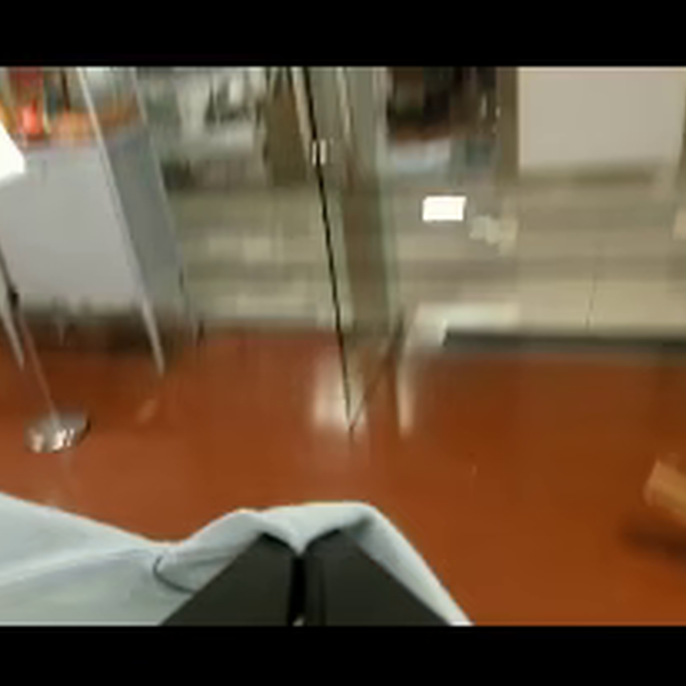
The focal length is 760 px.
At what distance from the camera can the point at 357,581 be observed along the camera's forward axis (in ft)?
0.485

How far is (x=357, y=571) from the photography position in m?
0.154

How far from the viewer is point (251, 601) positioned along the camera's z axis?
0.137 meters

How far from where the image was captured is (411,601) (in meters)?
0.139

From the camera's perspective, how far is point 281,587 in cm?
14.7
